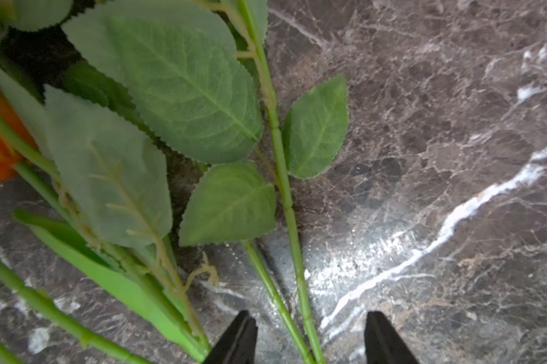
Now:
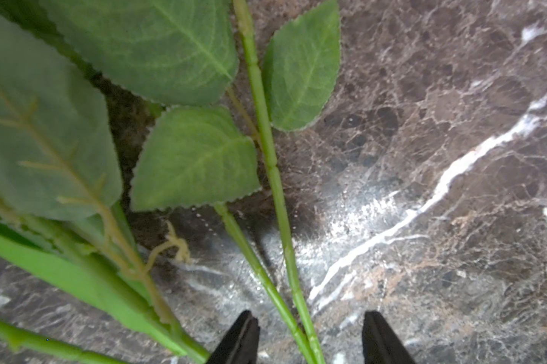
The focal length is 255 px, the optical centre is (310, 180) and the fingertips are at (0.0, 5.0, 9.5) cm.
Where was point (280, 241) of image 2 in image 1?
[294, 272]
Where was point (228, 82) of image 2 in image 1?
[255, 142]
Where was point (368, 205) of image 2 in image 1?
[375, 243]
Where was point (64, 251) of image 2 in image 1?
[127, 270]
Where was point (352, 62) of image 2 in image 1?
[359, 121]
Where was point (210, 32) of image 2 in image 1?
[242, 109]
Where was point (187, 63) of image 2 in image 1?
[225, 132]
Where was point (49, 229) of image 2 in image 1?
[119, 253]
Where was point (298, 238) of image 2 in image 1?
[310, 270]
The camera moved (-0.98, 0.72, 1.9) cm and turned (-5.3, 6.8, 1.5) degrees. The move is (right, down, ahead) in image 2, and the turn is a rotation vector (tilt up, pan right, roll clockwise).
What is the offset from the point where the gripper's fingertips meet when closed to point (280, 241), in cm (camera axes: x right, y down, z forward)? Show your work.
In image 1: (294, 272)
Lens distortion: small
With the camera's turn undone = (294, 272) rotated by (5.3, -6.8, -1.5) degrees = (266, 248)
Shift in x = 266 - 280 = -14 px
Pixels from centre = 266 - 310 = -44 px
Depth = (focal length * move right - pixels from centre * move ahead) / shift = (255 * (-0.98) - (-44) * 1.9) / (-14) = (-249.9 - (-83.6)) / (-14) = -166.3 / (-14) = 11.9 cm
Right of the camera = (x - centre x) * depth / focal length = (280 - 310) * 11.9 / 255 = -1.4 cm
Down from the camera = (y - centre y) * depth / focal length = (241 - 180) * 11.9 / 255 = 2.8 cm
Offset = (right, down, depth) - fingertips = (-1.4, 2.8, 11.9) - (0.0, 5.0, 9.5) = (-1.4, -2.2, 2.4) cm
Would closing now pinch that exact spot? no
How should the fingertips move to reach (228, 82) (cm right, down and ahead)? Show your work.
In image 1: (255, 142)
Lens distortion: small
With the camera's turn undone = (255, 142) rotated by (5.3, -6.8, -1.5) degrees = (220, 118)
Shift in y = 118 - 82 = 36 px
Pixels from centre = 118 - 180 = -62 px
Depth = (focal length * move down - pixels from centre * move ahead) / shift = (255 * 0.72 - (-62) * 1.9) / 36 = (183.6 - (-117.8)) / 36 = 301.4 / 36 = 8.4 cm
Right of the camera ≈ -2.7 cm
Down from the camera ≈ -3.0 cm
Offset = (right, down, depth) - fingertips = (-2.7, -3.0, 8.4) - (0.0, 5.0, 9.5) = (-2.7, -8.0, -1.1) cm
Would closing now pinch that exact spot? no
